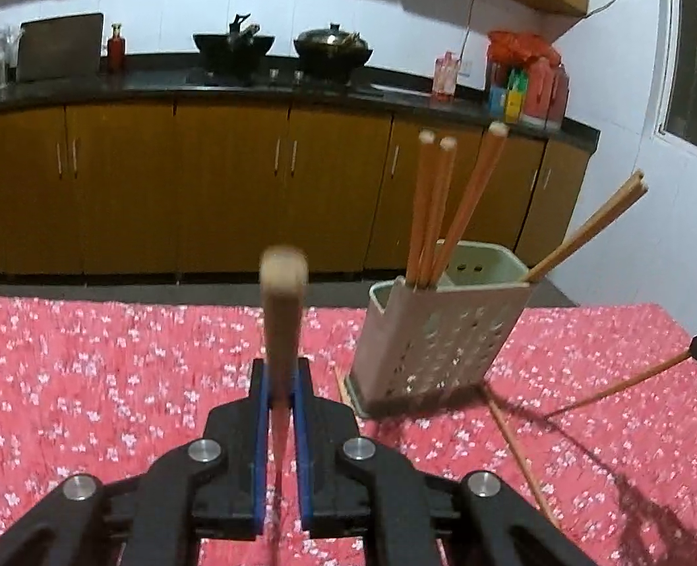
Does the table run brown kitchen cabinets located at column 117, row 186 lie beyond 90 centimeters of the camera? Answer in JSON.
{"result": true}
Does point column 238, row 163 lie beyond 200 centimeters of the camera? Answer in JSON.
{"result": false}
Does point column 484, row 78 lie beyond 450 centimeters of the camera? Answer in JSON.
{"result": false}
Does point column 170, row 140 lie beyond 200 centimeters of the camera? Answer in JSON.
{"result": false}
Does point column 247, row 258 lie beyond 70 centimeters of the camera? Answer in JSON.
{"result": true}
Does point column 280, row 153 lie beyond 90 centimeters of the camera? Answer in JSON.
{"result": true}
For point column 556, row 217 and point column 516, row 352, whose distance to the camera is larger? Answer in JSON.
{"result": "point column 556, row 217"}
